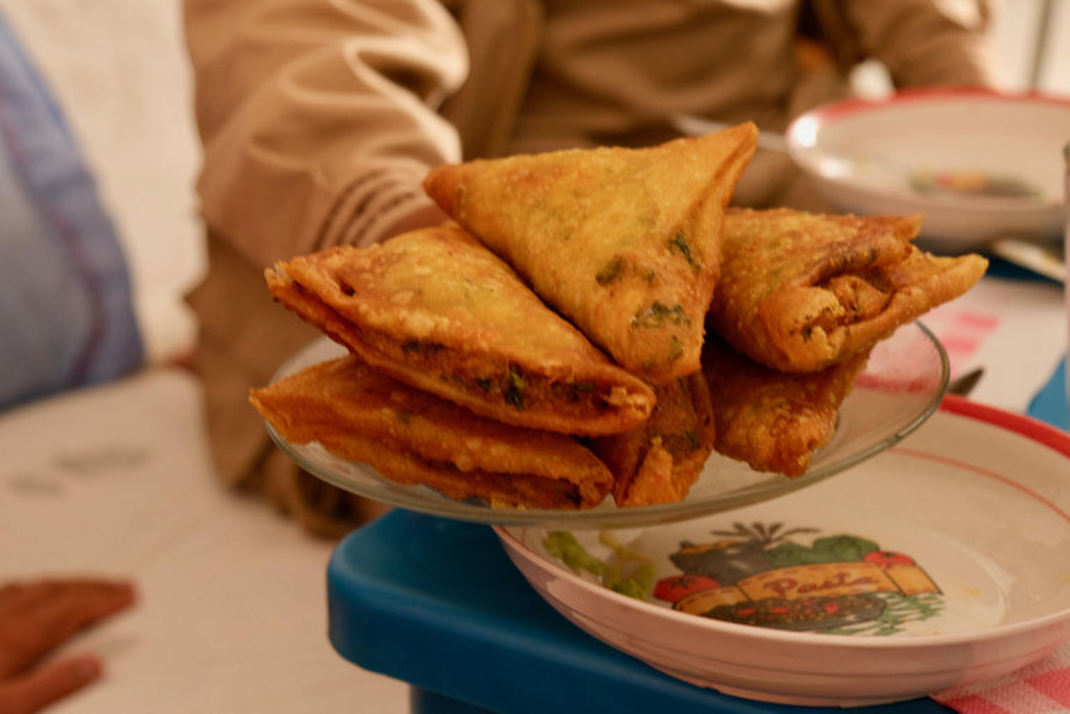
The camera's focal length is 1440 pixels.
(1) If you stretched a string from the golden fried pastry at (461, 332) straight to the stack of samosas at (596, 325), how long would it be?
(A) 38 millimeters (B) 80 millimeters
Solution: (A)
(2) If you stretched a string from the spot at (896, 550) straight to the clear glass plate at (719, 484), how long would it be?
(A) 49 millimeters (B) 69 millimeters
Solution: (B)
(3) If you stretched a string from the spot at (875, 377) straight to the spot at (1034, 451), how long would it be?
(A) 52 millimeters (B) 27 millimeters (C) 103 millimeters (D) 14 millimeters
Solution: (A)
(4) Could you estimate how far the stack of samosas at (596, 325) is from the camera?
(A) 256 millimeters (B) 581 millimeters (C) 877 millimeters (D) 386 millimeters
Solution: (D)
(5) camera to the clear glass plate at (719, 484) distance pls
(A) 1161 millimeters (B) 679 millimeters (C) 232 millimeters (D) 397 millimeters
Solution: (D)
